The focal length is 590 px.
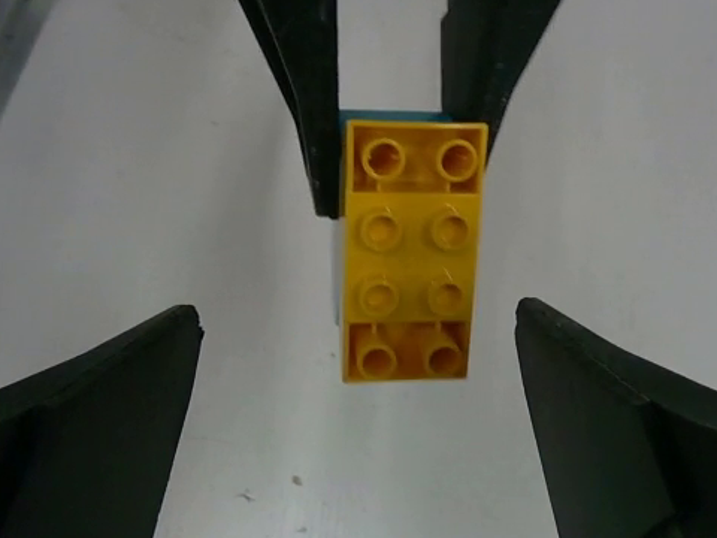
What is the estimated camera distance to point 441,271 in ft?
0.456

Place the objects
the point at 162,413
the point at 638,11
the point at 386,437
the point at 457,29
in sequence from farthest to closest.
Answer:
the point at 638,11 > the point at 386,437 > the point at 457,29 > the point at 162,413

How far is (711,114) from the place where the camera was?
0.495 metres

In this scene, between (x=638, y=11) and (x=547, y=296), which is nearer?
(x=547, y=296)

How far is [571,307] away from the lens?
15.67 inches

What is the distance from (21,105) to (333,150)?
0.283m

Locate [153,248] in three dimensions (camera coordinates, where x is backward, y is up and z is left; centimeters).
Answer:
(-34.0, 1.2, 11.7)

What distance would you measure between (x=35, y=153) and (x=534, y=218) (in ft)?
1.048

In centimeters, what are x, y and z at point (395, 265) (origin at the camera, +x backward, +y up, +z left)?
(-13.8, 0.1, -0.9)

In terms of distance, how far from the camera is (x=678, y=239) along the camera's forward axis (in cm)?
44.1

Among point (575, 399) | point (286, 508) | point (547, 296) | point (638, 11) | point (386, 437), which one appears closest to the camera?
point (575, 399)

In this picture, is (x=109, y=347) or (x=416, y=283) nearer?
(x=109, y=347)

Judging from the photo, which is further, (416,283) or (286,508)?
(286,508)

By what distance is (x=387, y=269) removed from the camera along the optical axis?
0.454ft

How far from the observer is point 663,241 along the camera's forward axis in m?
0.437

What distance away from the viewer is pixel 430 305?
138mm

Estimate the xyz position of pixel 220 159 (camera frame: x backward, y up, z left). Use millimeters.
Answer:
(-366, 68, 85)

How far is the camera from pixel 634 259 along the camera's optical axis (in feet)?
1.394

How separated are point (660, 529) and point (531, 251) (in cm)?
34.0

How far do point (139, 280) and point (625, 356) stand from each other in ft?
0.935

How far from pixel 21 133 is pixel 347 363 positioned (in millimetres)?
292

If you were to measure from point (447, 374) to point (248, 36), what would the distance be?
1.075 ft

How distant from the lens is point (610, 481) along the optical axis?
0.092 meters
